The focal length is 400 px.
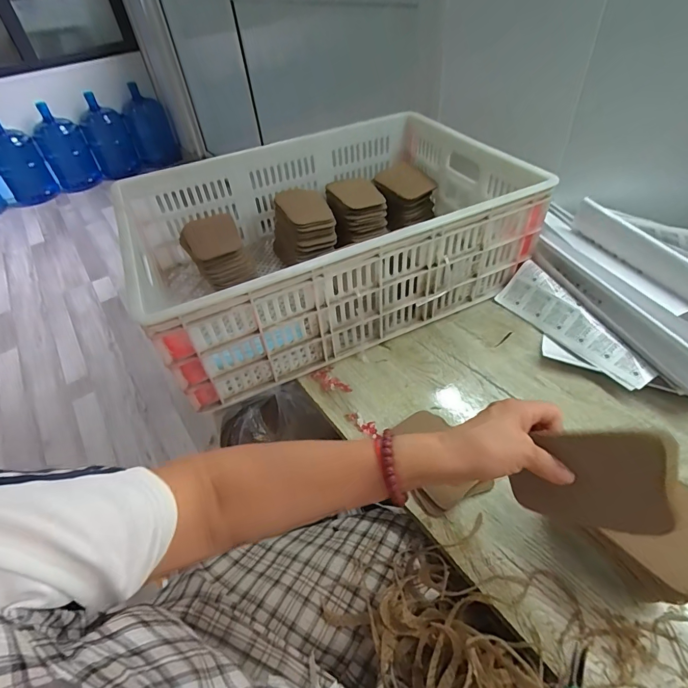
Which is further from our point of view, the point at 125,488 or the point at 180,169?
the point at 180,169

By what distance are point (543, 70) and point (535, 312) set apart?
1.133m

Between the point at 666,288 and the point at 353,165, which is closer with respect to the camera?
the point at 666,288

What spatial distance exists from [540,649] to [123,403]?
151.6 centimetres

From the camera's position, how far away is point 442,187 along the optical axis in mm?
853

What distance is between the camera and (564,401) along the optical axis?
547 mm

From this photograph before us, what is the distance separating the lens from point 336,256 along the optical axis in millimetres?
490

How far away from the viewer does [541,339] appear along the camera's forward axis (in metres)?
0.620

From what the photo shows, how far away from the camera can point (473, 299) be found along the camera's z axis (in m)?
0.689

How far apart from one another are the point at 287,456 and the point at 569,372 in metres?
0.443

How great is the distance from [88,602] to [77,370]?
1.679m

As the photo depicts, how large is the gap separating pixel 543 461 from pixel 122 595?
0.308 meters

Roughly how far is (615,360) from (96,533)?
23.83 inches

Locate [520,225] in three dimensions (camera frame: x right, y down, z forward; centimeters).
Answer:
(27.3, -18.5, 62.3)

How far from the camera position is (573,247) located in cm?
67.8

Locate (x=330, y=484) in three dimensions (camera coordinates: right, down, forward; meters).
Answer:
(-0.011, 0.114, 0.328)

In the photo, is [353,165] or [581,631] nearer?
[581,631]

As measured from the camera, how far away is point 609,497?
0.325m

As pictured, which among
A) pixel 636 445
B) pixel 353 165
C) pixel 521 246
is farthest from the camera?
pixel 353 165

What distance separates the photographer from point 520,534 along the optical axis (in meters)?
0.425

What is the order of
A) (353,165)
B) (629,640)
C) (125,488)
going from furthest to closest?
(353,165) > (629,640) > (125,488)

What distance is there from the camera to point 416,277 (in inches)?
23.28

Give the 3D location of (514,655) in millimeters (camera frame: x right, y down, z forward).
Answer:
(150, 274, 353)
